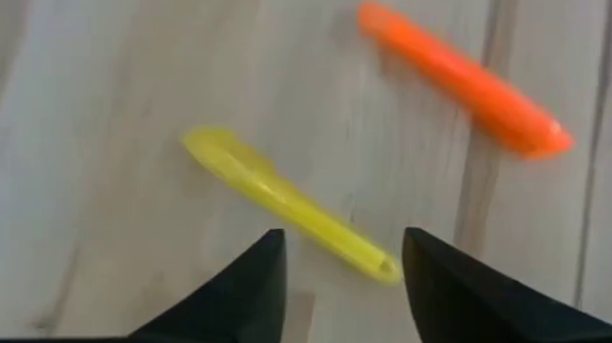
Teleop question: on the wrist feed, do I drive up or down to aim at the orange marker at [461, 78]?
1) up
2) down
1) up
Determine the left-right offset of the short yellow marker at [289, 214] from the fingertips. I need it in millimeters.
19 millimeters left
How much do the fingers need to go left or right to get in line with the orange marker at [461, 78]?
1) 40 millimeters right
2) 40 millimeters left
1) 40 millimeters right
tcp to the short yellow marker at [289, 214] along the approach axis, how far
1) 20 millimeters
2) 31 millimeters
3) 8 millimeters
4) 13 millimeters
2) 31 millimeters
What distance along the pointing axis separates the jaws from the orange marker at [461, 78]?
1) 27 millimeters
2) 49 millimeters
2) 49 millimeters
